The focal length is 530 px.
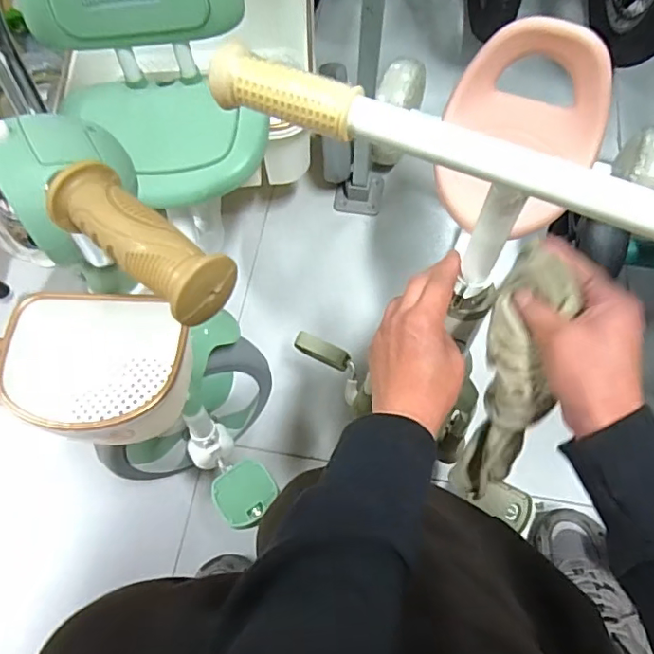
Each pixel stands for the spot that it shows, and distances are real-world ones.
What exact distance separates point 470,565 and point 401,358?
0.19 meters

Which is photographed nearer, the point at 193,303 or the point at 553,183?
the point at 193,303

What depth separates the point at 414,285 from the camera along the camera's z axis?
0.42 metres

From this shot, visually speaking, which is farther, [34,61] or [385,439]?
[34,61]

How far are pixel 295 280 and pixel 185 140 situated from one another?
1.038 feet

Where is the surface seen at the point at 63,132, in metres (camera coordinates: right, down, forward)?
(-0.171, -0.127, 0.348)

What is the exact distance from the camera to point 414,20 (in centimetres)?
108.3

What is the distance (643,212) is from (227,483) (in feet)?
1.50

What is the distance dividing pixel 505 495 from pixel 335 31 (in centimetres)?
93.8

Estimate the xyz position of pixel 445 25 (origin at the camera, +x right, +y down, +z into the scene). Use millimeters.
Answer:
(241, -612, 1084)

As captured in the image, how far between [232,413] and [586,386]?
0.45 m

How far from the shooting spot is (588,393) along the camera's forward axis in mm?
330

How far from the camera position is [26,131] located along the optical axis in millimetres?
339

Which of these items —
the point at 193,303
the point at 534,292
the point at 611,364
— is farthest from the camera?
the point at 534,292

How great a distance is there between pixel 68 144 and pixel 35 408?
228 mm

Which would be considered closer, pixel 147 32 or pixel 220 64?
pixel 220 64

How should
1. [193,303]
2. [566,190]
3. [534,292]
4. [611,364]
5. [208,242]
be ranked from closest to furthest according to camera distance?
[193,303] → [566,190] → [611,364] → [534,292] → [208,242]

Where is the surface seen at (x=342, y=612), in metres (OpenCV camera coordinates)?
(0.008, 0.141, 0.263)

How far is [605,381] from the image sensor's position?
329 mm

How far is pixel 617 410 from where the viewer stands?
1.072 feet

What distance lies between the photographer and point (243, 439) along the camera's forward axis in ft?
2.51

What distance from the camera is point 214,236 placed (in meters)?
0.79

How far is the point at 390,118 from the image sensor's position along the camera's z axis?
11.99 inches
